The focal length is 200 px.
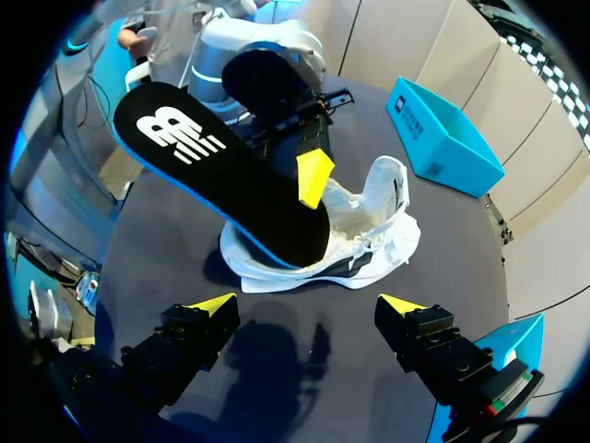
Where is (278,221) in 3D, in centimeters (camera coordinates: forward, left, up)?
(13.9, 2.1, 0.4)

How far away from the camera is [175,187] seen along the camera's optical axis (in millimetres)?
300

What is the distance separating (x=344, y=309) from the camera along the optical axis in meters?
0.26

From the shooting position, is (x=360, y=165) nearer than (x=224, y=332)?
No

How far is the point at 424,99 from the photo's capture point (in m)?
0.51

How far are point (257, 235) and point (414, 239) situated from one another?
9.30 inches

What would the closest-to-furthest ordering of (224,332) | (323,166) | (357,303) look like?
(224,332), (323,166), (357,303)

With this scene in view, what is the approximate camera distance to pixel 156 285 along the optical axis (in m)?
0.22

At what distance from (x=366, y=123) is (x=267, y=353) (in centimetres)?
58.4

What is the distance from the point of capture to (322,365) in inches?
8.45

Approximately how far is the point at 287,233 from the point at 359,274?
0.476 ft

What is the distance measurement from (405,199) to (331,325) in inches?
7.49

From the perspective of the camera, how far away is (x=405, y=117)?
1.476 feet

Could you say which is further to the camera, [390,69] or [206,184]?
[390,69]

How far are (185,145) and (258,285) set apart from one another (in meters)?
0.20

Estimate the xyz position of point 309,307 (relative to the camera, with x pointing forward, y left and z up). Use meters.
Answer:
(0.251, -0.002, -0.111)

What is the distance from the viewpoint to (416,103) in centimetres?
38.9

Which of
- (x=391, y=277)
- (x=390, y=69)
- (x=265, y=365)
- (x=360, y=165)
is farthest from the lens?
(x=390, y=69)

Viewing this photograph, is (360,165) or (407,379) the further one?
(360,165)

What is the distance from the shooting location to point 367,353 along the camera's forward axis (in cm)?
23.0

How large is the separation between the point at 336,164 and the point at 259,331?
1.090 ft

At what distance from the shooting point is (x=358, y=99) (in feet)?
1.85

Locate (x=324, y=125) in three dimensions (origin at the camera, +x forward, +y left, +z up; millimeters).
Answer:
(157, -14, 90)
